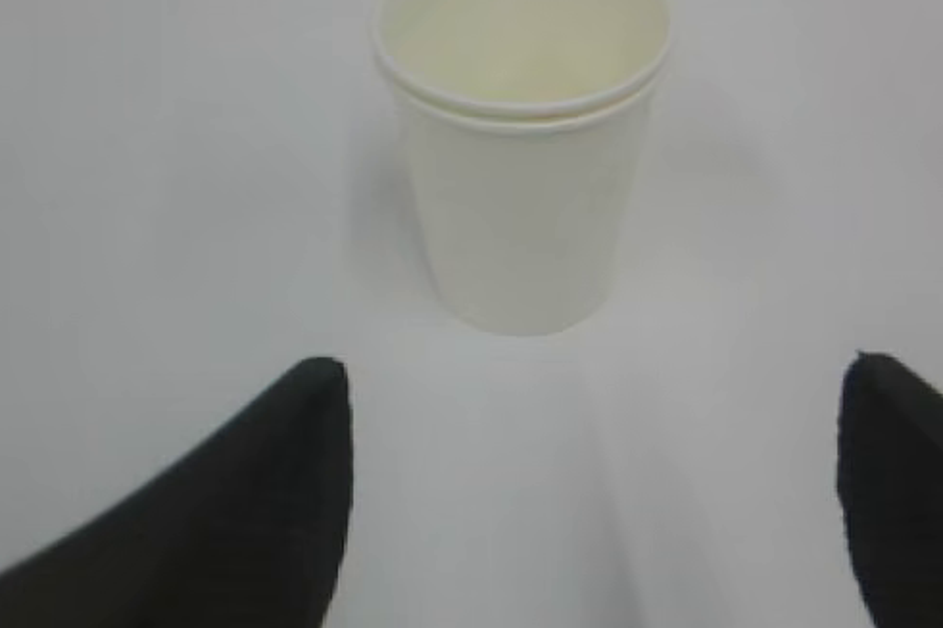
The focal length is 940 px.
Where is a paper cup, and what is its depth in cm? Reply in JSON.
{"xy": [521, 50], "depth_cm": 26.4}
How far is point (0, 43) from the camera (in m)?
0.36
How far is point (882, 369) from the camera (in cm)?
11.2
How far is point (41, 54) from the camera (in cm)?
35.2
